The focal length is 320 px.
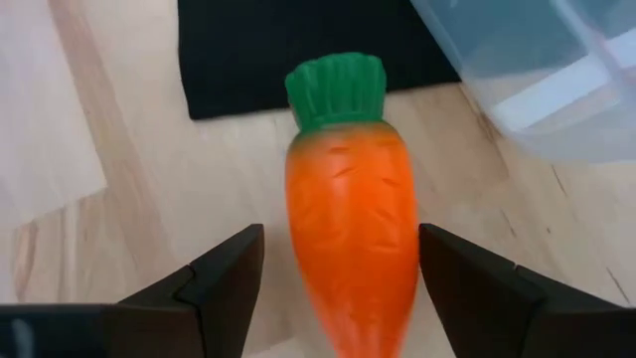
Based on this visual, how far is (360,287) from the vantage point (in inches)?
3.37

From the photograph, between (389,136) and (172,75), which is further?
(172,75)

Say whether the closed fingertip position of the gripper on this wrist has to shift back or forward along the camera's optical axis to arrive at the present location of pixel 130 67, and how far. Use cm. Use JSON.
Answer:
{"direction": "forward", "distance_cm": 2.2}

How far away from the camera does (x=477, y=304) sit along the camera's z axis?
0.075m

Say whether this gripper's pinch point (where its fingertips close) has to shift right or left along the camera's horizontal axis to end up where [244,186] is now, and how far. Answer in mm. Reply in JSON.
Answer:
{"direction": "left", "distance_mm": 37}

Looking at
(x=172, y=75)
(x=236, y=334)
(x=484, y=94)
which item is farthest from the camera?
(x=172, y=75)

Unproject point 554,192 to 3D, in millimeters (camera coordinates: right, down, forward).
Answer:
(83, 4, 111)

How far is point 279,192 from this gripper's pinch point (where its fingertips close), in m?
0.029

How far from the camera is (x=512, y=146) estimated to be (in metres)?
0.114

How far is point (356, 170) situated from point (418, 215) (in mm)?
39

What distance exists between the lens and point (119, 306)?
37mm

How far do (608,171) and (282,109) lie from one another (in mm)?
118

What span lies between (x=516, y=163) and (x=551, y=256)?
3.3 centimetres

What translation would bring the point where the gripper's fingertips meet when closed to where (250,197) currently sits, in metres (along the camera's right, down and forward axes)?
(-0.035, -0.013, 0.010)

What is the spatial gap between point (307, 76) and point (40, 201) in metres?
0.116

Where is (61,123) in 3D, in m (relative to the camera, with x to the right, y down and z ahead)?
(-0.104, -0.023, 0.130)

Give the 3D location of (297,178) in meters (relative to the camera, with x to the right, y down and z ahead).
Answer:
(-0.005, -0.001, 0.092)

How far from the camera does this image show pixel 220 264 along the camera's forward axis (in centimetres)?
7.3

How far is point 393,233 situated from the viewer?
8.7 centimetres

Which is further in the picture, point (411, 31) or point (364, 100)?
point (411, 31)

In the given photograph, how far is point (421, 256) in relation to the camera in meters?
0.103

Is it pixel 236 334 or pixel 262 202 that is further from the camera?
pixel 262 202

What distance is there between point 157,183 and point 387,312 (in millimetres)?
94

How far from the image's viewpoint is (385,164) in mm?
89

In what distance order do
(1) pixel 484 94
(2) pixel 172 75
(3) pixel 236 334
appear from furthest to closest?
1. (2) pixel 172 75
2. (1) pixel 484 94
3. (3) pixel 236 334

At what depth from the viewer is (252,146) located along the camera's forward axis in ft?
0.400

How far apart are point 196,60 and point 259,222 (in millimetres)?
69
